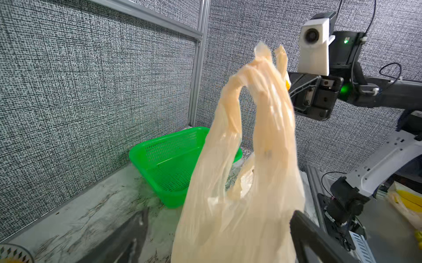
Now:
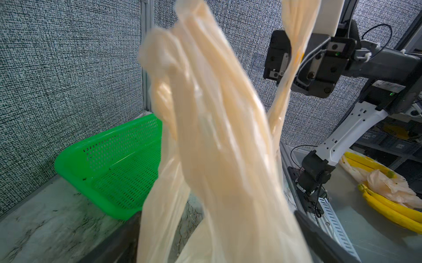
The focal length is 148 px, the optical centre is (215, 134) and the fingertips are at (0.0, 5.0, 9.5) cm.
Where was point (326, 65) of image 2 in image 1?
[320, 96]
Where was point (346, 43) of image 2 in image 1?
[334, 80]
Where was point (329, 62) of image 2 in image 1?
[322, 94]
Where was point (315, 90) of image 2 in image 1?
[313, 114]
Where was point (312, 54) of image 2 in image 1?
[301, 88]
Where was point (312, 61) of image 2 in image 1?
[307, 92]
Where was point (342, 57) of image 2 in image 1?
[332, 90]
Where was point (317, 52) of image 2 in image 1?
[306, 87]
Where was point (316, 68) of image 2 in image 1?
[310, 98]
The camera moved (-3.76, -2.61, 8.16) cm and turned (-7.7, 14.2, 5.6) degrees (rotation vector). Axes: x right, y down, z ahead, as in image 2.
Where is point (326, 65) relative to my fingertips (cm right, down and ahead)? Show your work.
In image 1: (320, 96)
Lens distortion: small
Without the rotation = (320, 96) rotated by (7.7, -14.2, -5.6) degrees = (271, 73)
Parallax in x = 271 - 326 = -55 px
Pixels from centre = 271 - 215 = 56 px
Depth = (focal length · move right - pixels from centre · move ahead) / parallax = (148 · (-3.76) - 56 · 8.16) / (-55) = (-556.48 - 456.96) / (-55) = -1013.44 / (-55) = 18.4 cm
Right of the camera ≈ 13.9 cm
Down from the camera ≈ -8.1 cm
Offset = (right, down, depth) - fingertips = (13.9, -8.1, 18.4) - (0.0, 5.0, 9.5) = (13.9, -13.1, 8.9) cm
Is that point where the fingertips would close? no
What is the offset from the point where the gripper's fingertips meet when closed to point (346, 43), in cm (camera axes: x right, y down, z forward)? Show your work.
In image 1: (334, 80)
Lens distortion: small
Without the rotation = (334, 80) rotated by (7.7, -14.2, -5.6) degrees = (282, 57)
Parallax in x = 282 - 346 = -64 px
Pixels from centre = 282 - 215 = 67 px
Depth = (focal length · move right - pixels from centre · move ahead) / parallax = (148 · (-3.76) - 67 · 8.16) / (-64) = (-556.48 - 546.72) / (-64) = -1103.2 / (-64) = 17.2 cm
Right of the camera ≈ 15.2 cm
Down from the camera ≈ -10.0 cm
Offset = (right, down, depth) - fingertips = (15.2, -10.0, 17.2) - (0.0, 5.0, 9.5) = (15.2, -15.0, 7.7) cm
Is that point where the fingertips would close? no
